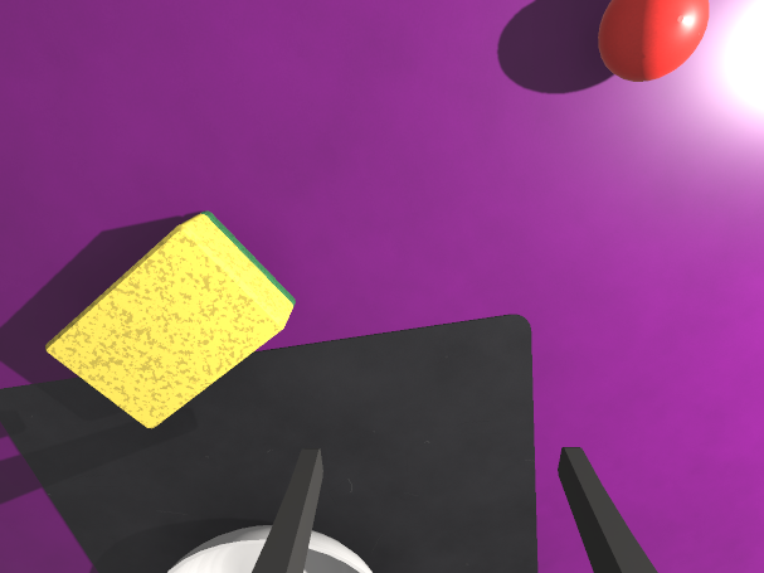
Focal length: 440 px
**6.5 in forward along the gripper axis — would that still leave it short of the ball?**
no

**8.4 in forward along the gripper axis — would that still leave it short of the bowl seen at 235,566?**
no

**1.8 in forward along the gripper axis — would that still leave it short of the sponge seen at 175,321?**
yes

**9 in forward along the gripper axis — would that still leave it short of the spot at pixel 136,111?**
no

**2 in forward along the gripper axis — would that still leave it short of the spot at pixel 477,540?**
yes

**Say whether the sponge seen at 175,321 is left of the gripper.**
yes

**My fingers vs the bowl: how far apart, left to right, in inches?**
left by 5.4 in

